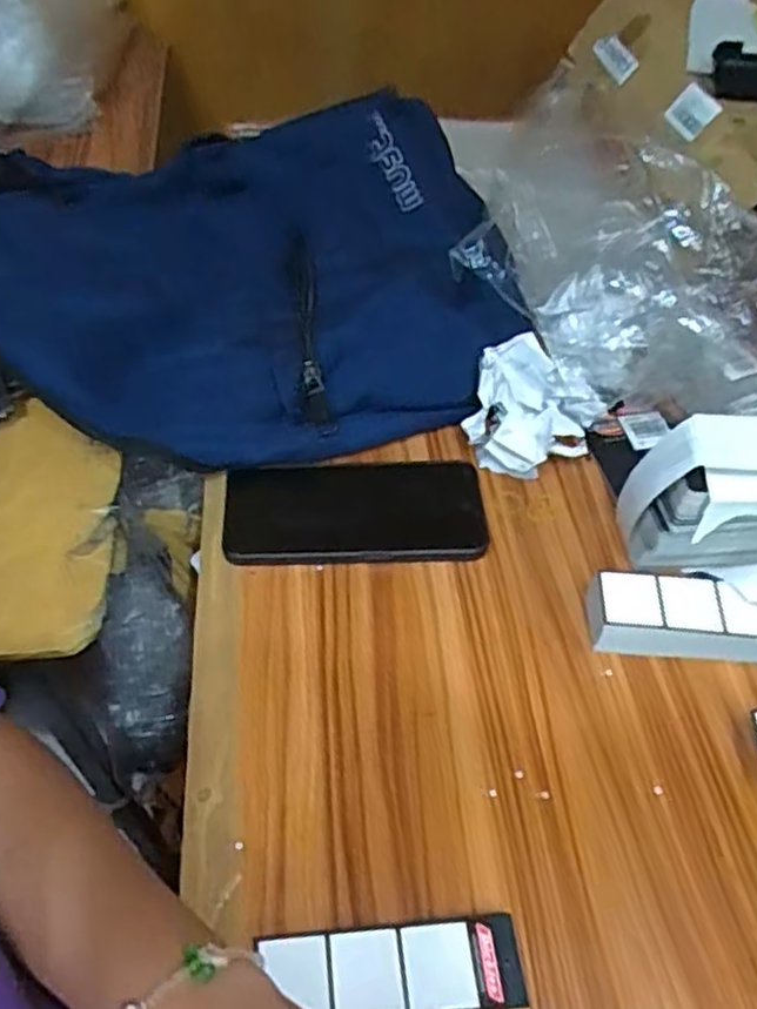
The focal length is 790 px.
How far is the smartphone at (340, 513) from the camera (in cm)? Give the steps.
Edges: (222, 520), (484, 512)
Real size across the line of sight: about 17.4 cm
Size in pixels = sqrt((484 - 222)^2 + (520 - 512)^2) = 262 px
Depth = focal length * real size / size in pixels = 790 * 17.4 / 262 = 52.5 cm
